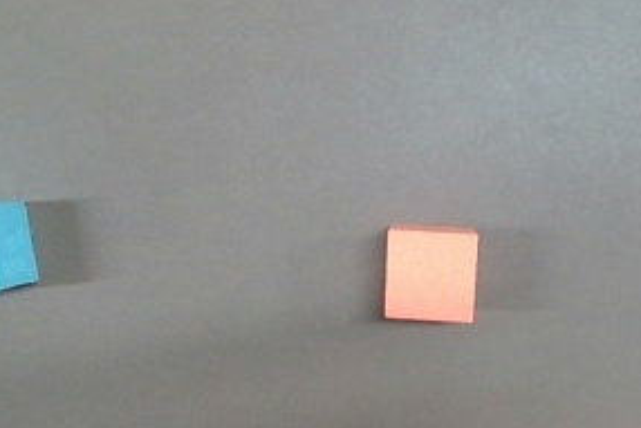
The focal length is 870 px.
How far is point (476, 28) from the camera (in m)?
0.60
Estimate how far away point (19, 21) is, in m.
0.60
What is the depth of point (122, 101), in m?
0.61
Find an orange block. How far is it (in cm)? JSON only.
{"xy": [429, 258], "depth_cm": 56.7}
